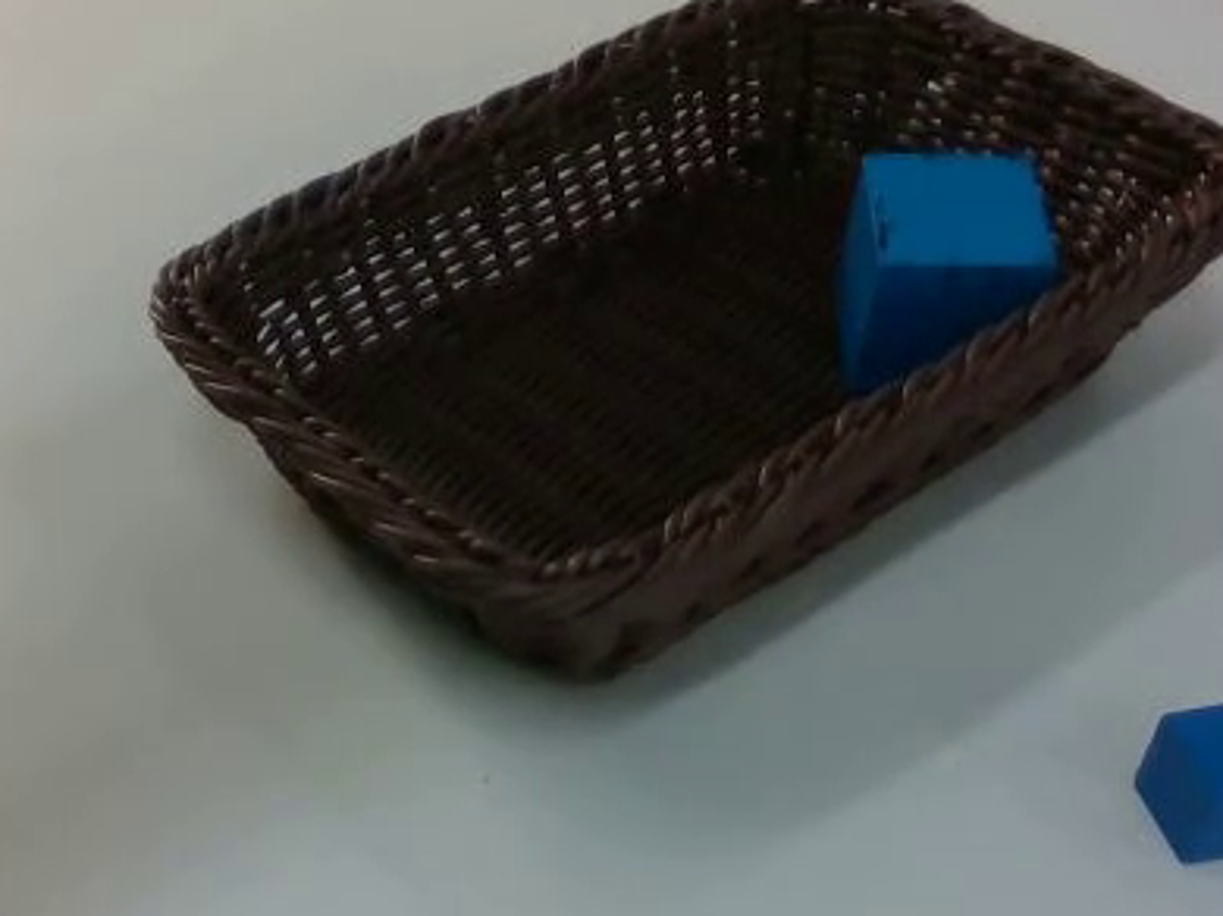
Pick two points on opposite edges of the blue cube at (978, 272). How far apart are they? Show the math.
Real span ≈ 6.5 cm
Endpoints: (841, 272), (1058, 272)
Span in the image = 1058 - 841 = 217 px
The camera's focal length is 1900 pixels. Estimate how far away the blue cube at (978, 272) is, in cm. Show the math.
Distance from the camera = focal length * real span / span in the image = 1900 * 6.5 / 217 = 56.9 cm
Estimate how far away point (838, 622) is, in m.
0.536
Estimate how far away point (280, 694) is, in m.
0.529
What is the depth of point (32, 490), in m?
0.592
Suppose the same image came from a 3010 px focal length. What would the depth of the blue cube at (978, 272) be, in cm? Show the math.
Distance from the camera = focal length * real span / span in the image = 3010 * 6.5 / 217 = 90.2 cm
